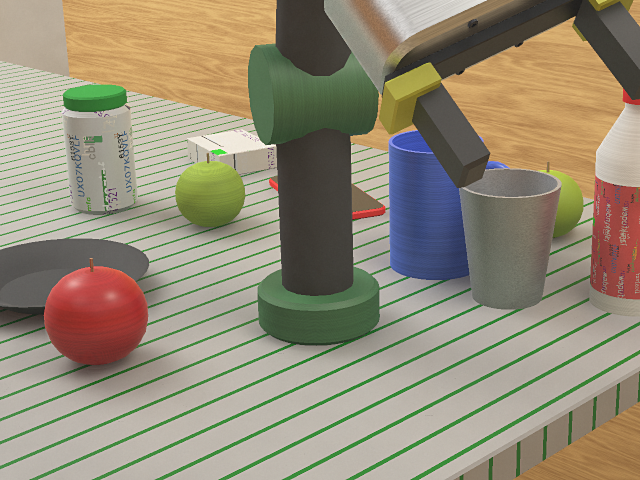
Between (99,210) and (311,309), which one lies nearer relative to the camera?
(311,309)

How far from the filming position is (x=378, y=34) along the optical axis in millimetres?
556

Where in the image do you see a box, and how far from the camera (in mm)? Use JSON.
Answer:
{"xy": [233, 151], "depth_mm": 1405}

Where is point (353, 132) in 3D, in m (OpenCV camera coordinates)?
(0.025, -0.082, 0.939)

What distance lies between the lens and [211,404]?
2.862 ft

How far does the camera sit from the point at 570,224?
115.4 cm

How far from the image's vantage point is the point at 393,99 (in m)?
0.548

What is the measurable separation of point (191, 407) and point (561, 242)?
45.0 centimetres

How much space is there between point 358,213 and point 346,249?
28.2cm

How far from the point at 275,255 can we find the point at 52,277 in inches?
8.05

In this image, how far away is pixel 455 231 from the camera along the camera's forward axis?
3.515ft

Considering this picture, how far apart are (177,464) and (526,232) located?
13.92 inches

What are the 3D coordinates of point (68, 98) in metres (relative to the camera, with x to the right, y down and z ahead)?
(-0.254, -0.143, 1.251)

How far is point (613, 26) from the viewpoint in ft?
1.881

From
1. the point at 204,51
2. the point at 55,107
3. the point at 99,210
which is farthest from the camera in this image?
the point at 204,51

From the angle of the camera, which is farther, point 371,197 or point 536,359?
point 371,197

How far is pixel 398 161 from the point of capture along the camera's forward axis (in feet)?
3.500

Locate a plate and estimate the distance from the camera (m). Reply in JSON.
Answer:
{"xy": [54, 261], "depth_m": 1.133}

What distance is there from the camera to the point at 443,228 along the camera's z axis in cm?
106.8
